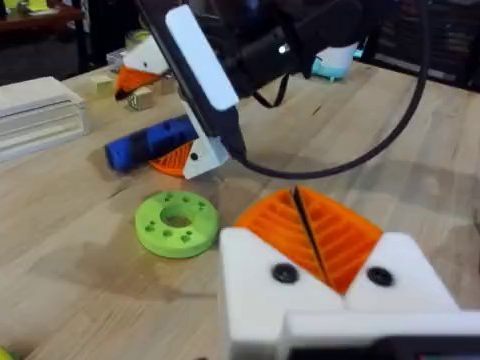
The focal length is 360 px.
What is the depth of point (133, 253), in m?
0.368
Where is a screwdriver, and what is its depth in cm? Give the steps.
Location: (151, 142)
Opposite edges: (143, 128), (156, 158)
Size in pixels = √((156 - 143)² + (158 - 128)²) = 33 px
Real size ≈ 4.3 cm
Distance from the camera = focal length × real size / size in pixels = 360 × 4.3 / 33 = 46.9 cm
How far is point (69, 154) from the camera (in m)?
0.498
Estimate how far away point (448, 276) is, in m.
0.376
